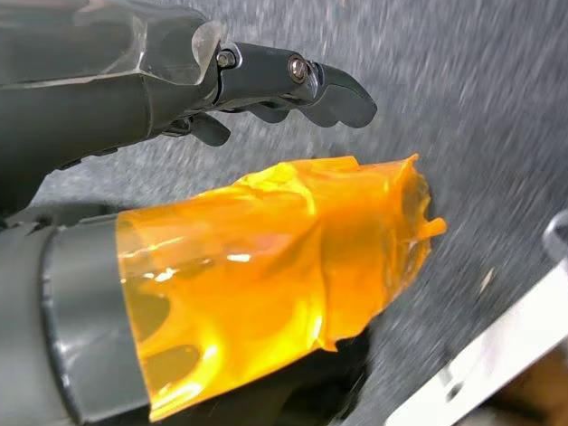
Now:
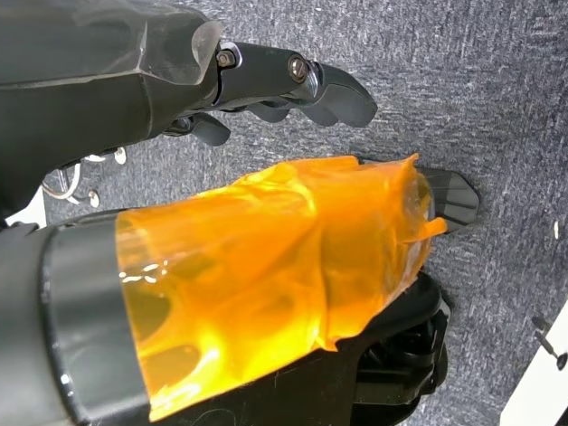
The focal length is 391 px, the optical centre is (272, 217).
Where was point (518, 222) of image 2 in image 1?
[460, 260]
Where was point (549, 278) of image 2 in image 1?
[469, 314]
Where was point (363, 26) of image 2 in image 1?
[380, 29]
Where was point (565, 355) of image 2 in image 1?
[459, 387]
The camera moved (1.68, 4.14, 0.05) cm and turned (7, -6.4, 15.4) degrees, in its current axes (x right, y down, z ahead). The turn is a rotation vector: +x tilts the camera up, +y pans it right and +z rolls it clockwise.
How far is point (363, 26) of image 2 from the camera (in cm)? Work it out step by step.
Same point in image 1: (380, 29)
Lens distortion: small
Without the rotation = (380, 29) rotated by (-7, 6.4, -15.4) degrees = (374, 53)
Shift in y = 53 - 26 = 27 px
Pixels from centre = 53 - 217 = -164 px
Depth = (focal length · move down - pixels from centre · move ahead) / shift = (391 · 4.14 - (-164) · 0.05) / 27 = (1618.74 - (-8.2)) / 27 = 1626.94 / 27 = 60.3 cm
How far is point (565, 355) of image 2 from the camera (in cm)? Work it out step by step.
Same point in image 1: (459, 387)
Lens distortion: small
Without the rotation = (459, 387) rotated by (-7, 6.4, -15.4) degrees = (580, 390)
Shift in y = 390 - 355 = 35 px
Pixels from centre = 390 - 217 = 173 px
Depth = (focal length · move down - pixels from centre · move ahead) / shift = (391 · 4.14 - 173 · 0.05) / 35 = (1618.74 - 8.65) / 35 = 1610.09 / 35 = 46.0 cm
